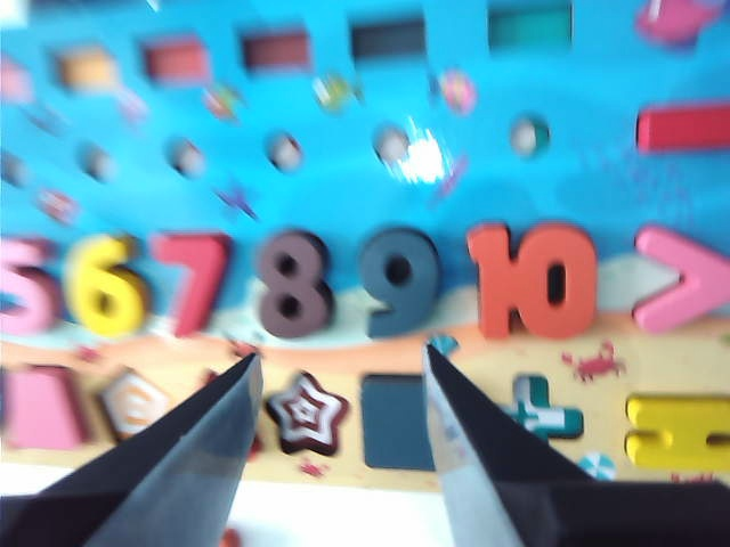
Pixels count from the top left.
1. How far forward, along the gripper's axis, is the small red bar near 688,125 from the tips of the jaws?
About 4.3cm.
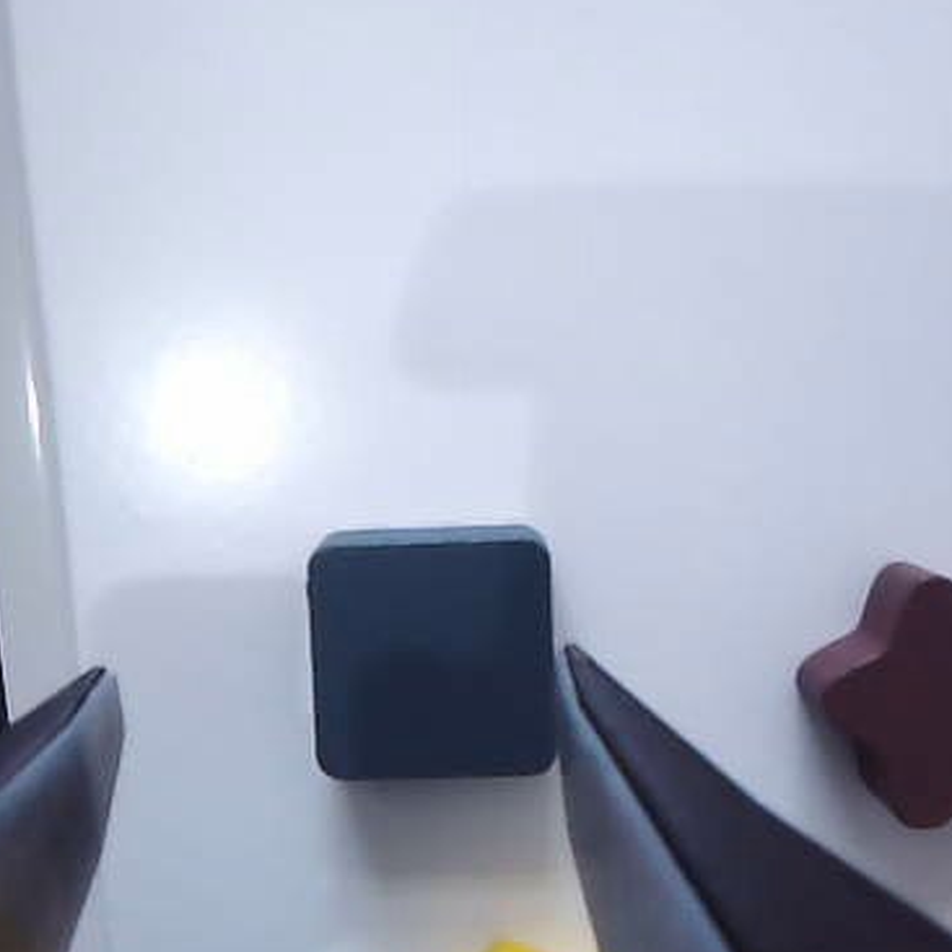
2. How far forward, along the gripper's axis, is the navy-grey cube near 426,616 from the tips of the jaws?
About 1.7cm.
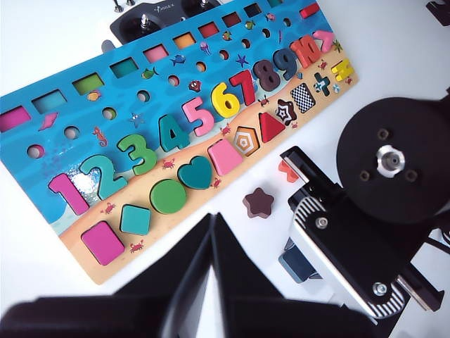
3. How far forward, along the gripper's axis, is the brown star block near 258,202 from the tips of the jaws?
About 18.4cm.
